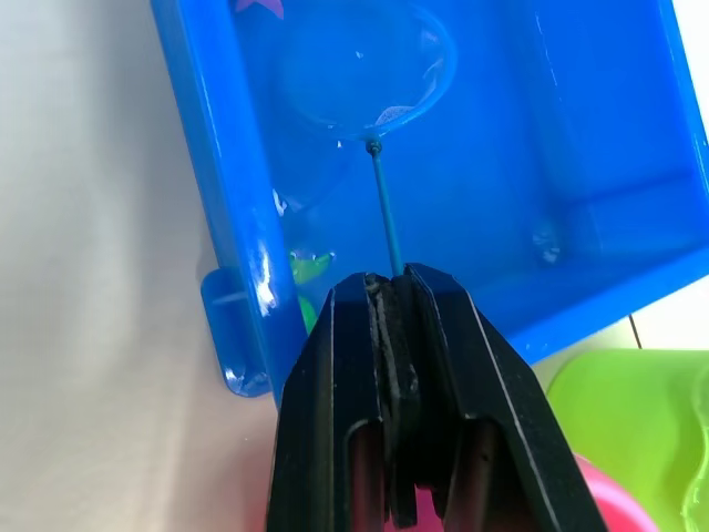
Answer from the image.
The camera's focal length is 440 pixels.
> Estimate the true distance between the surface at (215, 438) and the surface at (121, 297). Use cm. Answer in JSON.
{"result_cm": 6.2}
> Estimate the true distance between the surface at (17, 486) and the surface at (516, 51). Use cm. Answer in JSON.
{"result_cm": 27.1}
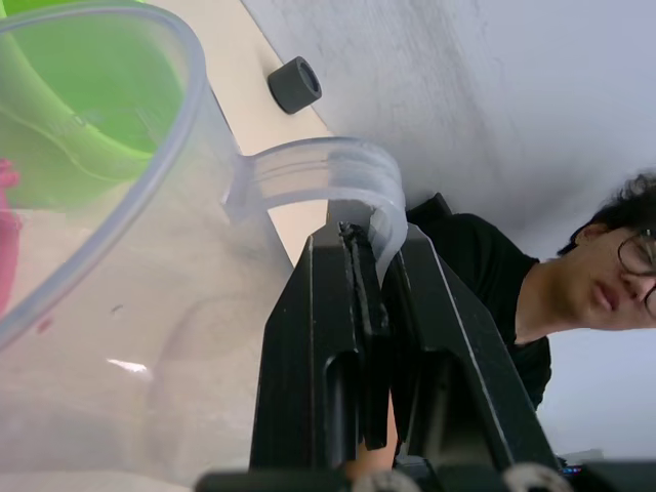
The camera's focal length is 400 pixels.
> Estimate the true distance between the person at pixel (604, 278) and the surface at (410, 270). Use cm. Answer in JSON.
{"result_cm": 78.4}
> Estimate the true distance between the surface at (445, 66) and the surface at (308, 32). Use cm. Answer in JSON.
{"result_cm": 23.7}
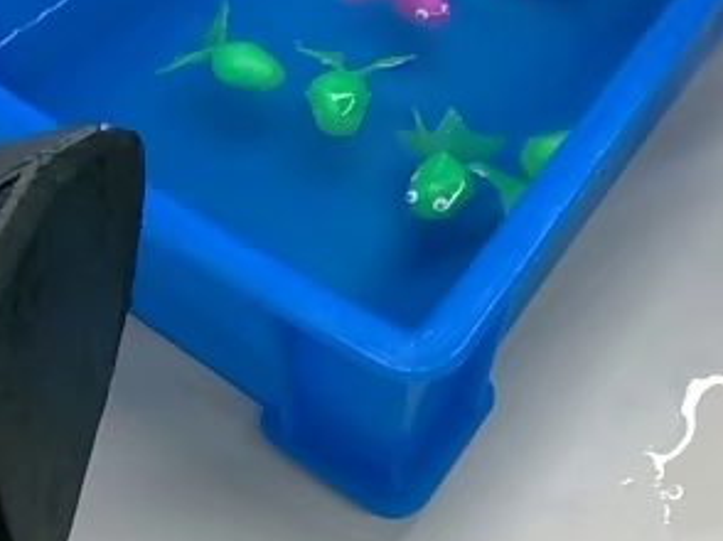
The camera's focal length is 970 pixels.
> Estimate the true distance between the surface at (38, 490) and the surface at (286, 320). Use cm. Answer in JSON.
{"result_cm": 11.6}
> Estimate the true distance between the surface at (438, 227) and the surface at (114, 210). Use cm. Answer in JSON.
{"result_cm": 19.2}
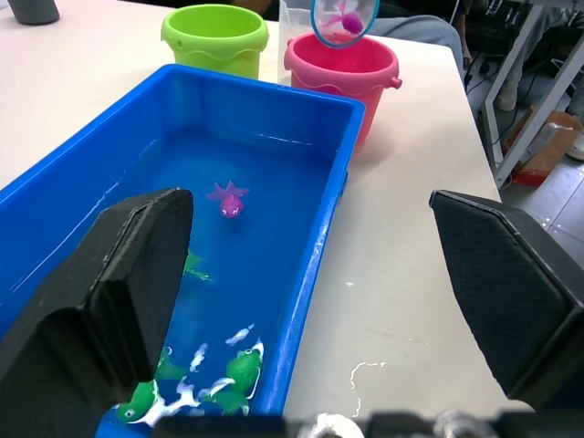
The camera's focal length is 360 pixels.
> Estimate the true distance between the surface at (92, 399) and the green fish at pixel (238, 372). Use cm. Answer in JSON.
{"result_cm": 15.5}
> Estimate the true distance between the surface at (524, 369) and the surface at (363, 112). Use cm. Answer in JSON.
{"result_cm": 27.1}
